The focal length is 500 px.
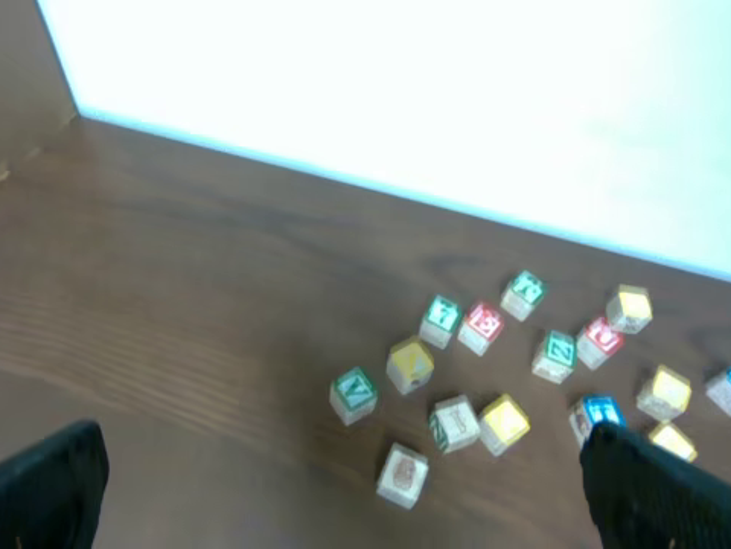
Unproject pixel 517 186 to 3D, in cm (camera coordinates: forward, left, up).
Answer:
(58.2, -17.4, 10.1)

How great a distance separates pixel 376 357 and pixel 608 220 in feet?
1.057

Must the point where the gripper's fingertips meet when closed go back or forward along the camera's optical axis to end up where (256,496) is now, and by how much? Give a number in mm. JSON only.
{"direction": "forward", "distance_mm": 294}

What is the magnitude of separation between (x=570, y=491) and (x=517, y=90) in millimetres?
374

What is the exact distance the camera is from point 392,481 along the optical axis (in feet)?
1.256

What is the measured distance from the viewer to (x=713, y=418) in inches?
19.15

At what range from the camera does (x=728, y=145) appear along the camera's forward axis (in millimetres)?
489

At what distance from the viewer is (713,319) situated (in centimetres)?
56.4

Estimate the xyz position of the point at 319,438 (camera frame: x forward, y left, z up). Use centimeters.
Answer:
(42.4, 4.1, -14.1)

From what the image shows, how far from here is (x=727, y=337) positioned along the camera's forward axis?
551 millimetres

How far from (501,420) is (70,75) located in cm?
65.6

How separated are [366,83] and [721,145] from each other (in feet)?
1.160

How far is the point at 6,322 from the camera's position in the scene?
1.478ft

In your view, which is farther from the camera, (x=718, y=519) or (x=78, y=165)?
(x=78, y=165)

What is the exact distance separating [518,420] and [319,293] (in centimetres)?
22.6

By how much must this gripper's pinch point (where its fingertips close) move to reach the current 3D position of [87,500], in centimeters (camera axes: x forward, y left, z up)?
(-0.8, 4.5, -0.8)

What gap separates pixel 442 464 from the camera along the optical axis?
1.395ft

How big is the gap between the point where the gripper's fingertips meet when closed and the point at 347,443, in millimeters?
348

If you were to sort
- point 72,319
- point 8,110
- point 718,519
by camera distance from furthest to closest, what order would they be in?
point 8,110
point 72,319
point 718,519

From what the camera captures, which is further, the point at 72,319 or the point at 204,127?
the point at 204,127

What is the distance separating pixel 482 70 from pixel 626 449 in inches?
18.55

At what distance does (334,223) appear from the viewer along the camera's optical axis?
58.3 centimetres

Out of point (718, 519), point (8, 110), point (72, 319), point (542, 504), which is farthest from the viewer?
point (8, 110)

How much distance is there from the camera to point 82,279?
491 mm

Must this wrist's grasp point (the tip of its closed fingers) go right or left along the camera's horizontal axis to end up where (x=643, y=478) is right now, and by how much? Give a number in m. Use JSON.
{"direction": "right", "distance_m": 0.051}

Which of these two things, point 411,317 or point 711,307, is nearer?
point 411,317

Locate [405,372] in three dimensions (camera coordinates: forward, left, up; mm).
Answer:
(442, -35, -87)
